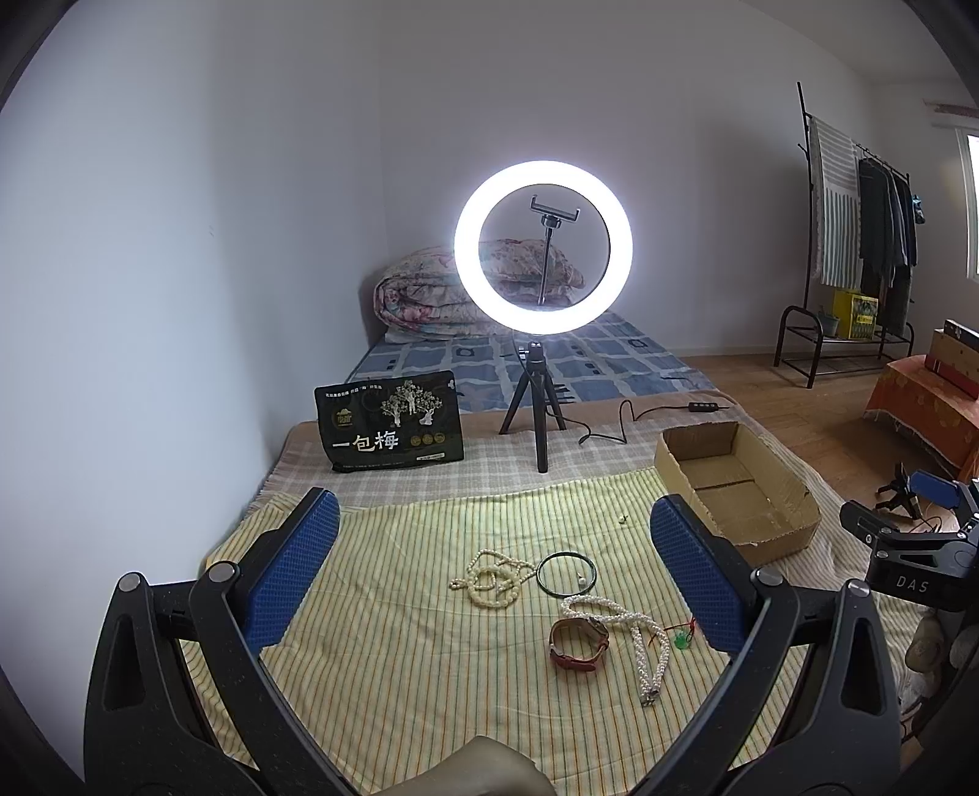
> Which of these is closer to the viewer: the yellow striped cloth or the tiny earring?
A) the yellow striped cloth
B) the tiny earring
A)
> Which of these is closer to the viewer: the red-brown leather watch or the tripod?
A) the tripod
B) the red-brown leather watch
B)
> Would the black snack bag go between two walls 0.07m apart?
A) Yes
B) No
B)
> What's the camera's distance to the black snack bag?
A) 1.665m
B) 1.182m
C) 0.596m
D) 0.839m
C)
